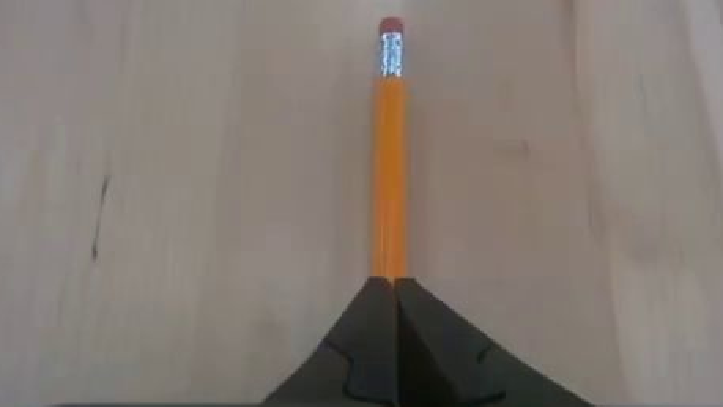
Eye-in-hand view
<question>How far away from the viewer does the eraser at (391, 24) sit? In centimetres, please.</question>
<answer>Maybe 11.3 centimetres.</answer>
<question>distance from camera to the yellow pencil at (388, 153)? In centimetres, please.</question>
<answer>10.4 centimetres, roughly.</answer>
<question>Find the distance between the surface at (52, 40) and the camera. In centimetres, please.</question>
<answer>Roughly 11.1 centimetres.</answer>
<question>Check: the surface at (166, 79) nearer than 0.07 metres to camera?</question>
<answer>No.</answer>
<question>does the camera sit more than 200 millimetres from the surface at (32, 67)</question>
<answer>No.</answer>
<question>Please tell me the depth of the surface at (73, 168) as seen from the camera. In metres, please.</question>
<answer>Close to 0.101 metres.</answer>
